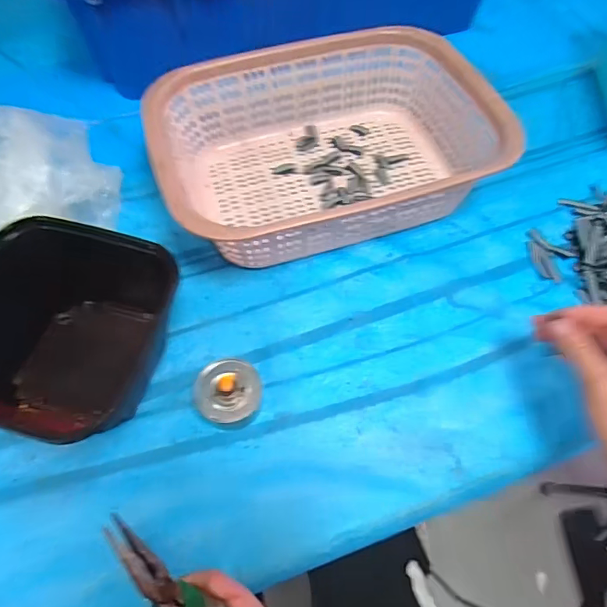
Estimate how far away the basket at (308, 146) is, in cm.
54.5
